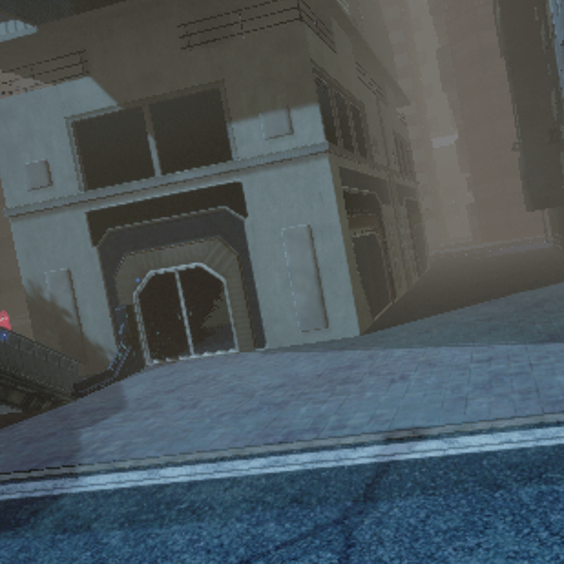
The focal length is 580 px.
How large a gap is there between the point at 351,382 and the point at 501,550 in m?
7.64

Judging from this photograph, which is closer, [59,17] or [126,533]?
[126,533]

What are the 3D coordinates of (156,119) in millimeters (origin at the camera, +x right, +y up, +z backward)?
(-4094, 5570, -20709)

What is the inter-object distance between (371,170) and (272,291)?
852cm

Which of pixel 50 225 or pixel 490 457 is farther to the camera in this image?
pixel 50 225

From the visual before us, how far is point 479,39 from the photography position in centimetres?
5540

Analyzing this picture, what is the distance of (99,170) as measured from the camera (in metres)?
21.7

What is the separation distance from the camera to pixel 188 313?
2104 cm

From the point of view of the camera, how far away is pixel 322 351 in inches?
693

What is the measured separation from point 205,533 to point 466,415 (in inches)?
173

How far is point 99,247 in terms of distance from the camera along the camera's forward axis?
21859 mm

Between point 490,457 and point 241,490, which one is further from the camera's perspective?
point 241,490

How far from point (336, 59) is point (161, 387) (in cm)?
1350

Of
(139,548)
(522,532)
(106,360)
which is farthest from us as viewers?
(106,360)

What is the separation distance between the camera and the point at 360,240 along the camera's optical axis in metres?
21.2

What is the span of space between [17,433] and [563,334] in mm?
13272

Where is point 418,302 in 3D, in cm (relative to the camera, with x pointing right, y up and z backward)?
(586, -82, -2403)

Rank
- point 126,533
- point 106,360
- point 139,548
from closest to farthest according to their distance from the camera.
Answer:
1. point 139,548
2. point 126,533
3. point 106,360

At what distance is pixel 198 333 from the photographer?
21.0 meters

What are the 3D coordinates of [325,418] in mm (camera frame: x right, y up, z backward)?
(882, -2512, -10924)

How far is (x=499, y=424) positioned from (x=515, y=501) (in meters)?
2.42

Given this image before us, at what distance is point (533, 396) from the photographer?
944 centimetres

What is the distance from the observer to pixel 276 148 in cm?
1912
